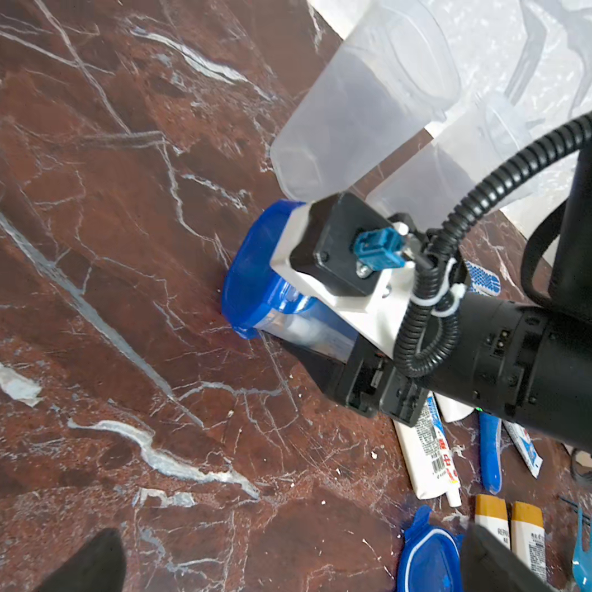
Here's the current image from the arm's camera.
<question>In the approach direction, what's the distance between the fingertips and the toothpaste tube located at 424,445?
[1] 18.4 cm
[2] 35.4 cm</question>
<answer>1</answer>
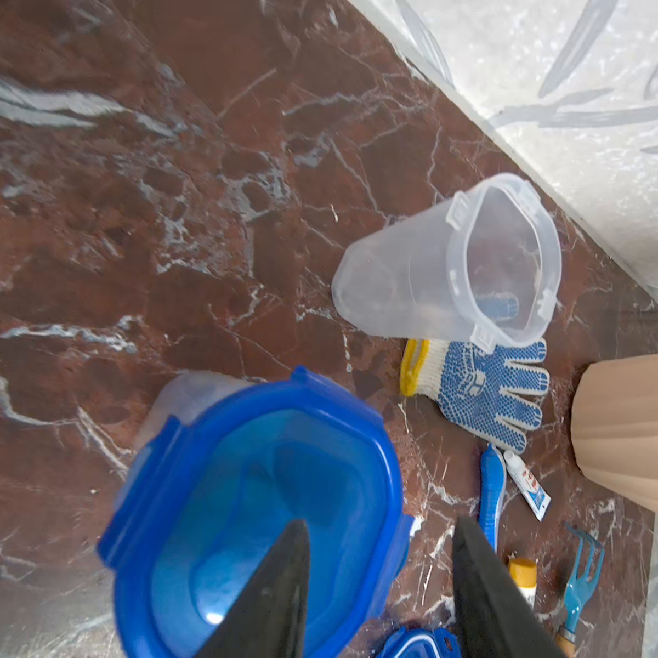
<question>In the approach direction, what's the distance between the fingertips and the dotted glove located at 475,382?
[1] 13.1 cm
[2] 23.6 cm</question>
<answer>2</answer>
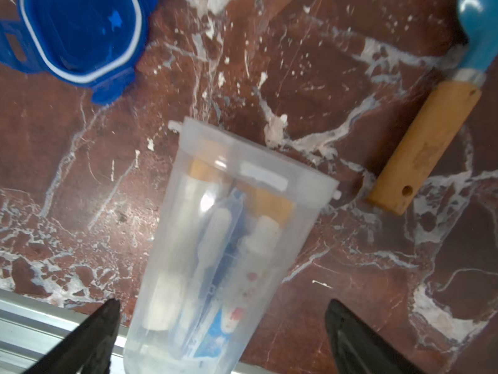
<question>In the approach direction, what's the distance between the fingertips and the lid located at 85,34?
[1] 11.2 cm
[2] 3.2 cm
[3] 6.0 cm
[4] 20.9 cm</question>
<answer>1</answer>
